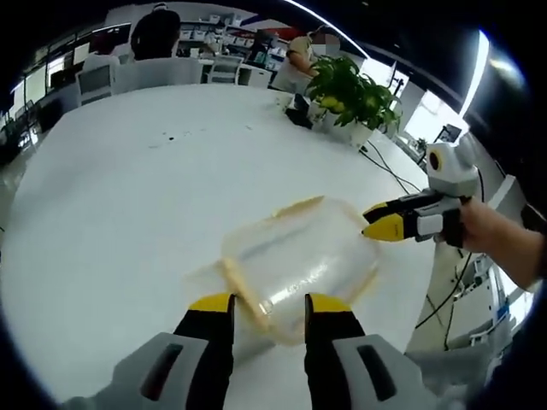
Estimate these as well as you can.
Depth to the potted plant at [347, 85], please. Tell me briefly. Around 45.5 centimetres.
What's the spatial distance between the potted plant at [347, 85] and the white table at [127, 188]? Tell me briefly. Around 66.2 centimetres.
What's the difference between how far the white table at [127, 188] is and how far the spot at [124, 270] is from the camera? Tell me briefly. The white table at [127, 188] is 6.7 centimetres farther back.
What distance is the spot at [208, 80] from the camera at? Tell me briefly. Somewhere near 219.2 centimetres.
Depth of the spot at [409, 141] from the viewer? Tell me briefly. The camera is 321.0 centimetres from the spot at [409, 141].
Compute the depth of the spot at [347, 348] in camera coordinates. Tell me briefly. The camera is 4.8 centimetres from the spot at [347, 348].
